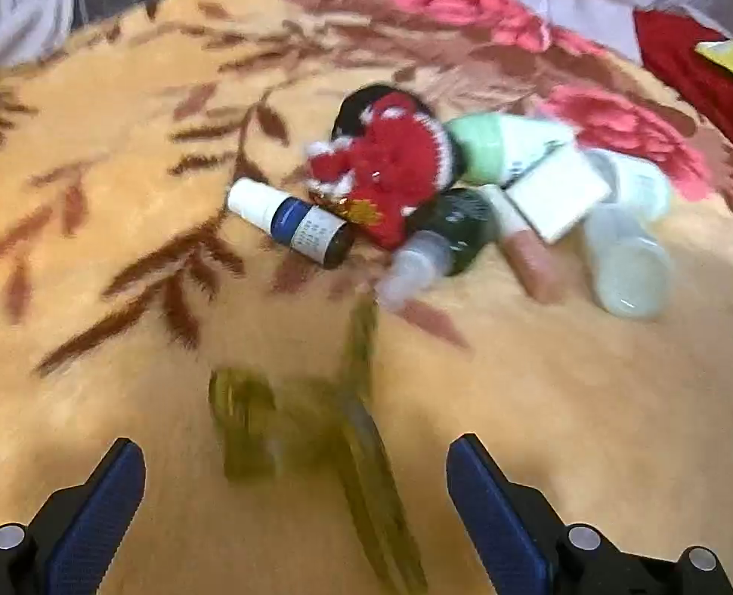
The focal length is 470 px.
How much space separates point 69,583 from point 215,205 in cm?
19.7

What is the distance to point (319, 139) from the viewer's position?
10.95 inches

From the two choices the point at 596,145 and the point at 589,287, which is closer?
the point at 589,287

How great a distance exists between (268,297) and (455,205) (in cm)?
9.7

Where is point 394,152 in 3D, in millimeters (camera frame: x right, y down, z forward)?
(14, -67, 208)

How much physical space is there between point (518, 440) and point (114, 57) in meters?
0.463

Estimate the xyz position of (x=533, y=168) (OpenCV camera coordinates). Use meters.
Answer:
(0.097, -0.074, 0.249)

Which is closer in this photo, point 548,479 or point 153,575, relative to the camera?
point 153,575

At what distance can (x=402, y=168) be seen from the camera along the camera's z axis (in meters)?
0.208

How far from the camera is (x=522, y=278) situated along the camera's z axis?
0.725 feet

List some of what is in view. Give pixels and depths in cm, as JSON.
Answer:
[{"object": "olive hair clip", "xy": [318, 440], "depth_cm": 13.6}]

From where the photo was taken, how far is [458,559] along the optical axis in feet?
0.364

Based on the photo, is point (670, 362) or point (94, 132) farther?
point (94, 132)

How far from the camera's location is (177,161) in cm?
24.3

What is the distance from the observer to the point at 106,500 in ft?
0.257

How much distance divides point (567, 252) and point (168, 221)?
8.42 inches

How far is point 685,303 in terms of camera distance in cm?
20.6

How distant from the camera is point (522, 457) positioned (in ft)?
0.435
